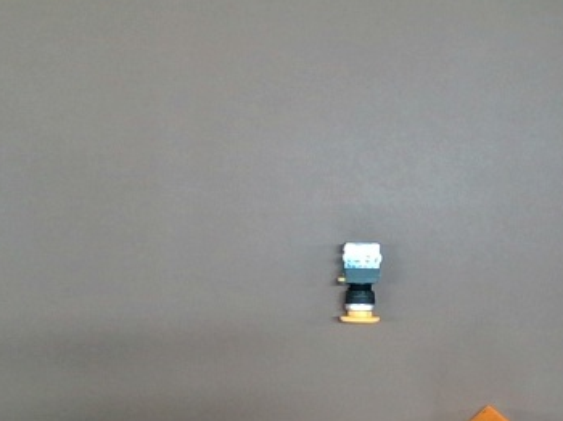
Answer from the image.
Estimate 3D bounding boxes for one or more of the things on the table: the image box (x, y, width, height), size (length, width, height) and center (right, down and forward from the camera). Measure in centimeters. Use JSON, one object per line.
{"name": "small toy figure", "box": [339, 241, 44, 84], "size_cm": [7.6, 3.7, 2.4], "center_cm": [7.7, 7.0, 60.1]}

